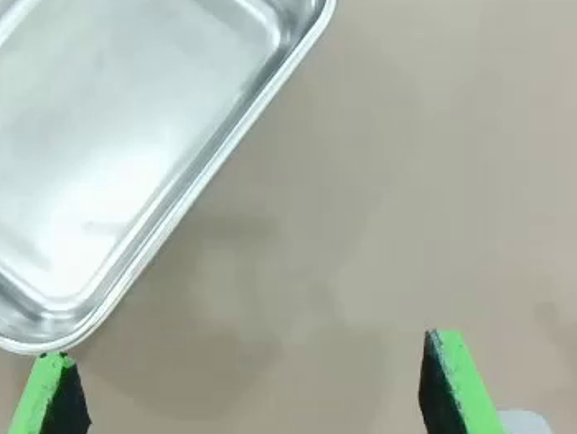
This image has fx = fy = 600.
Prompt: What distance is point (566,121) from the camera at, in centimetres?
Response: About 29.5cm.

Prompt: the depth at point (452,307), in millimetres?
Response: About 272mm.

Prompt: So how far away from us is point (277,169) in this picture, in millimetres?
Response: About 260mm.

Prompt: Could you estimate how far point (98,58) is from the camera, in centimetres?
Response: About 24.7cm.

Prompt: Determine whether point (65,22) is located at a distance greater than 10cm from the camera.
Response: Yep.

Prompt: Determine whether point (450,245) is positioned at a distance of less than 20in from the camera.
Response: Yep.

